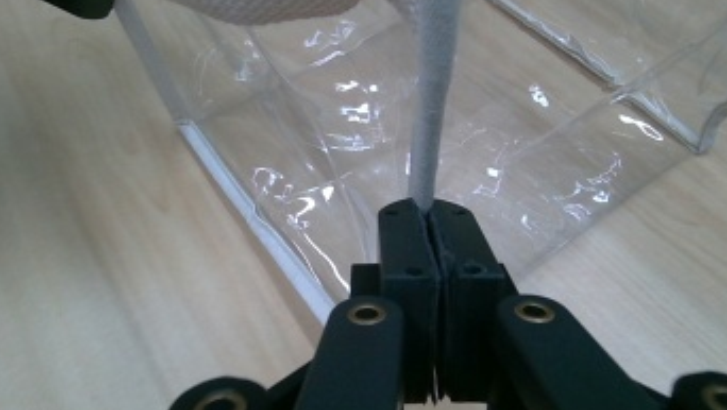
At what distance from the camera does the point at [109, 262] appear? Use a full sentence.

The camera is separated from the point at [109, 262] by 24.7cm.

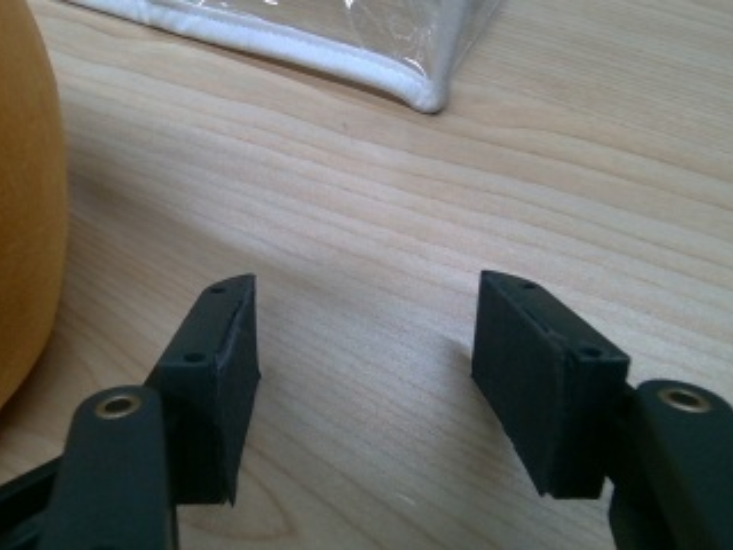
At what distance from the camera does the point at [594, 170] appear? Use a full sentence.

The camera is separated from the point at [594, 170] by 14.7cm.

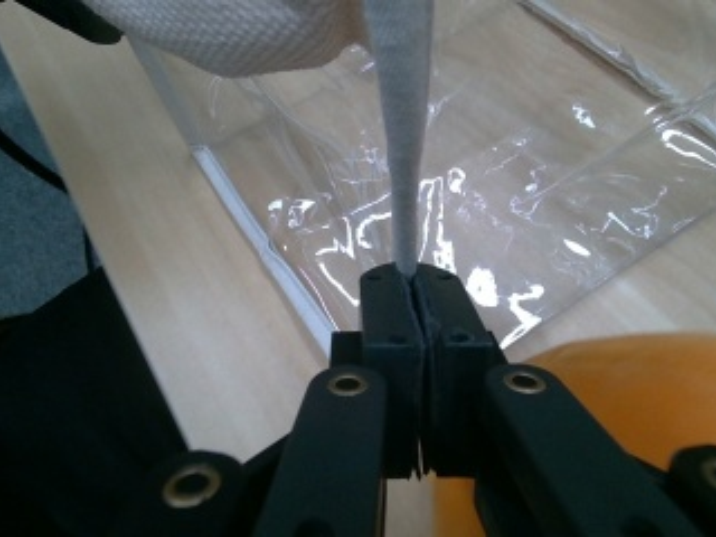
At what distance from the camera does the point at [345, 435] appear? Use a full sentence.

The camera is separated from the point at [345, 435] by 6.2cm.

